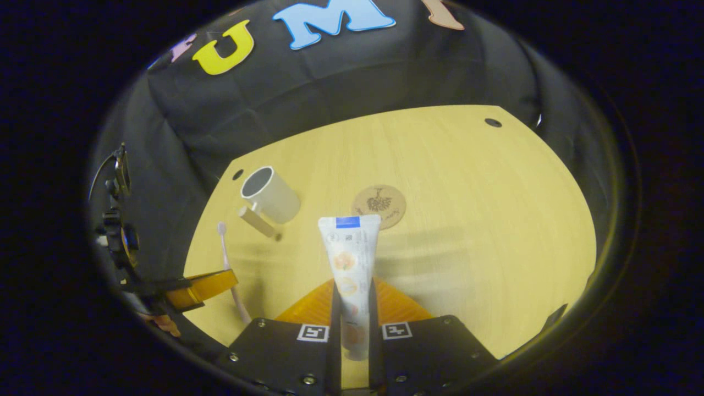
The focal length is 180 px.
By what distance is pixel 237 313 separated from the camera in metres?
0.233

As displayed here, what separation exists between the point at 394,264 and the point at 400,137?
33.8 centimetres

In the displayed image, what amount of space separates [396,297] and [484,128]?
508mm

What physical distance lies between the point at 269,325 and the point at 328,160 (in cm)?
41.2

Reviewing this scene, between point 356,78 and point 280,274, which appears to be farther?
point 356,78

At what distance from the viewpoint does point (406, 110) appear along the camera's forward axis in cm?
48.7

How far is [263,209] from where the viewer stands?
281 millimetres

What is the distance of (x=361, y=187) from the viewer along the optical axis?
0.339 meters

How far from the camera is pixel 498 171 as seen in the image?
0.850 ft

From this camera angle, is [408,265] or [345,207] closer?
[408,265]

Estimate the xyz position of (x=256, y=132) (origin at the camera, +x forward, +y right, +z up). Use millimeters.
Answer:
(627, -419, 344)

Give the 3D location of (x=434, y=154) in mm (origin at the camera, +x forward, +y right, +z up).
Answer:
(337, 176, 116)

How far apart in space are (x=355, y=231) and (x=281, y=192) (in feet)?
0.736

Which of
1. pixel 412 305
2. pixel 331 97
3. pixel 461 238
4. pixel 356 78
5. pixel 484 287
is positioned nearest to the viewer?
pixel 412 305

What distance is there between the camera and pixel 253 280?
27.1 cm

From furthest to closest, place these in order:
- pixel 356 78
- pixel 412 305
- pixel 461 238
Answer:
pixel 356 78 → pixel 461 238 → pixel 412 305

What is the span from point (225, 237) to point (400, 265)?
1.415 ft

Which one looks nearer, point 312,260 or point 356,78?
point 312,260

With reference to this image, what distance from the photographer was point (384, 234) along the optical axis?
26.7cm

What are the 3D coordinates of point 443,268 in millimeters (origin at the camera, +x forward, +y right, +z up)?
(205, 126, -104)

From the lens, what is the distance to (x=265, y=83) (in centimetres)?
44.2

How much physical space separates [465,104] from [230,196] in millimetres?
881

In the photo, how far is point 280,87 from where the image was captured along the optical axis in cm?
46.4
